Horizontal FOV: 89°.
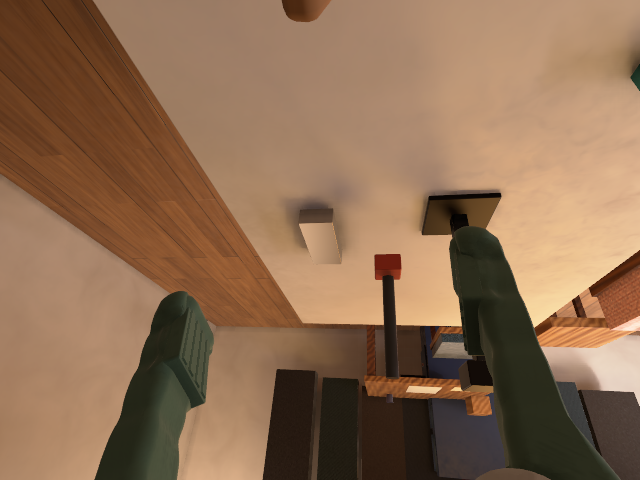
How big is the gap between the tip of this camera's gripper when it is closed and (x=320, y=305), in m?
0.709

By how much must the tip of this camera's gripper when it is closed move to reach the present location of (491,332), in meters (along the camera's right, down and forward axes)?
(0.041, 0.002, -0.054)

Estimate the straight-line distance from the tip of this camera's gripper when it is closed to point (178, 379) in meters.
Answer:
0.060

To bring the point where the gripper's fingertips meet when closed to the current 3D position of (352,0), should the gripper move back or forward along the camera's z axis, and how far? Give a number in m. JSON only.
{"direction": "forward", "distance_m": 0.114}

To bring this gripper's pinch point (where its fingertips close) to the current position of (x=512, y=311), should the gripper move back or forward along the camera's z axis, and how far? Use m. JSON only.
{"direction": "back", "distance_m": 0.051}

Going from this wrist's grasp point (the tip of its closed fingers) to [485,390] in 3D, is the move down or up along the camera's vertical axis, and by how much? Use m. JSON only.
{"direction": "down", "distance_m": 0.143}

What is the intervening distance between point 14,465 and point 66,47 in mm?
2249

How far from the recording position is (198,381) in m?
0.107

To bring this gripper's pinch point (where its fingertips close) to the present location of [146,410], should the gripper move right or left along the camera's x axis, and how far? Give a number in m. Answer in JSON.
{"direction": "left", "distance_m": 0.047}

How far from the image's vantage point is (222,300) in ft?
11.051

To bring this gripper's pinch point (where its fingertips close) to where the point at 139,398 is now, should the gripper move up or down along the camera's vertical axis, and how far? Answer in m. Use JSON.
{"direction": "down", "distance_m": 0.023}

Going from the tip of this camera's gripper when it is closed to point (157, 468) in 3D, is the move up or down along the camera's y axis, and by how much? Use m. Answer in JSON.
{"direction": "down", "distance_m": 0.033}

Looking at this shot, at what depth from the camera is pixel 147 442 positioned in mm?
77

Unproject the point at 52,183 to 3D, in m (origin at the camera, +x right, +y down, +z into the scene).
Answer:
(-1.530, -0.323, 1.866)

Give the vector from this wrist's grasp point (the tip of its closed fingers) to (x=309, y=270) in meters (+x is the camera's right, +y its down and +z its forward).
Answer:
(-0.022, 0.041, 0.523)

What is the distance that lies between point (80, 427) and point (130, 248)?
50.40 inches

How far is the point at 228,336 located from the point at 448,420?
2634 mm

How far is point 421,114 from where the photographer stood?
32.9 cm

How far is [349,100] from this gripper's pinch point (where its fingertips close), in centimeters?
24.6

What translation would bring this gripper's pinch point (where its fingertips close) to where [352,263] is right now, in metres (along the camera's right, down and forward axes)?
(0.060, 0.024, 0.485)
